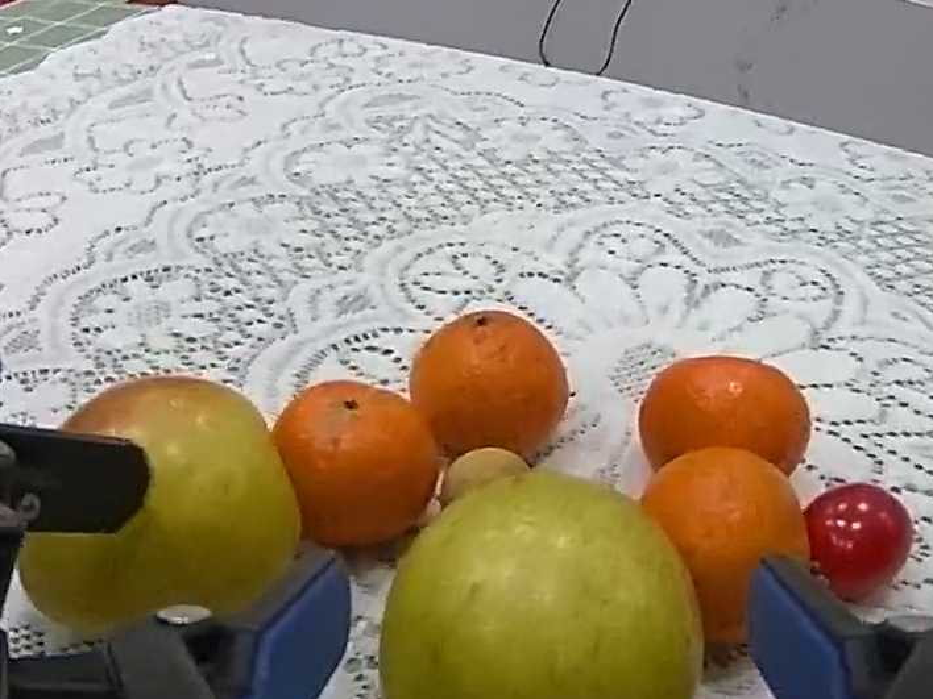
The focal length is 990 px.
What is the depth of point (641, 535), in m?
0.187
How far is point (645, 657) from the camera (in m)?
0.170
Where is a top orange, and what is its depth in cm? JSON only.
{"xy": [703, 399], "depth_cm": 26.0}
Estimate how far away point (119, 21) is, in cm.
64.9
